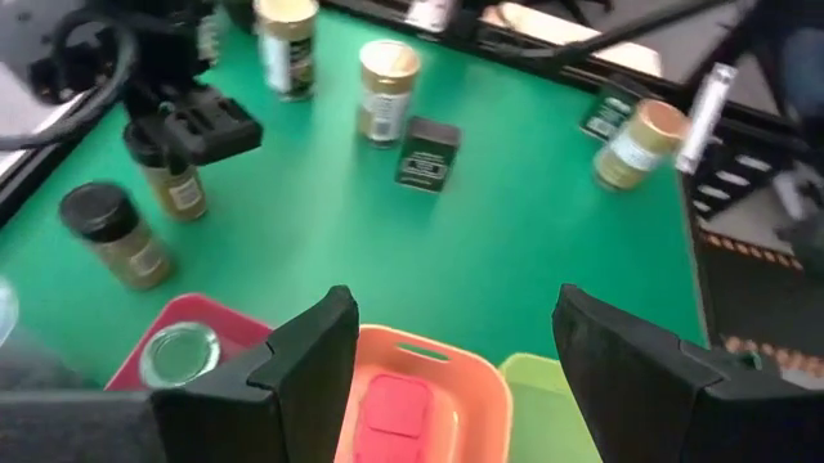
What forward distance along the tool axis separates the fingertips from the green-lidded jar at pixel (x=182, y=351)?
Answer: 11.8 cm
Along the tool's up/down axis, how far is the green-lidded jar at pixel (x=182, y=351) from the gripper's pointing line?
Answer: down by 9.9 cm
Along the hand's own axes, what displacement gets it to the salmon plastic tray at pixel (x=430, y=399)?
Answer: left by 0.0 cm, then down by 15.4 cm, then forward by 14.1 cm
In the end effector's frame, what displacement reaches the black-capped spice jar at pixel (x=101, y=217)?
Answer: left by 23.3 cm, then down by 3.3 cm, then forward by 18.1 cm
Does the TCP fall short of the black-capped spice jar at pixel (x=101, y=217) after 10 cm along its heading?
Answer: yes
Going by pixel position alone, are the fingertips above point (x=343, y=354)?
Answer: yes
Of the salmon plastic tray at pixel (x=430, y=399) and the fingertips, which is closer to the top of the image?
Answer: the fingertips
